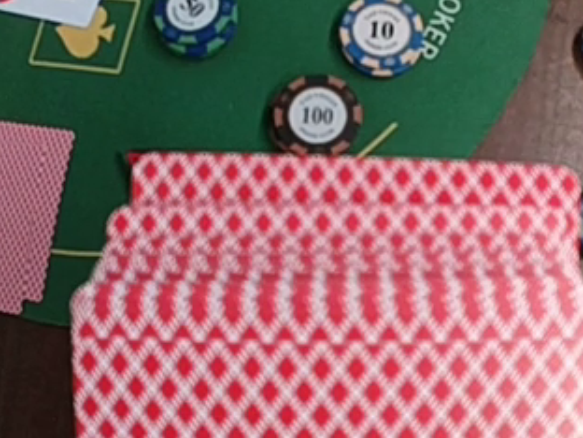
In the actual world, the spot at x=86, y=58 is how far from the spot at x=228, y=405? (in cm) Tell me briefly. Somewhere around 28.3 cm.
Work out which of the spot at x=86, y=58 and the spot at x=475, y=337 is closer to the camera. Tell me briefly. The spot at x=475, y=337, I think.
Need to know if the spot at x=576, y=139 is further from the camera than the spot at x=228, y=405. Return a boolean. true
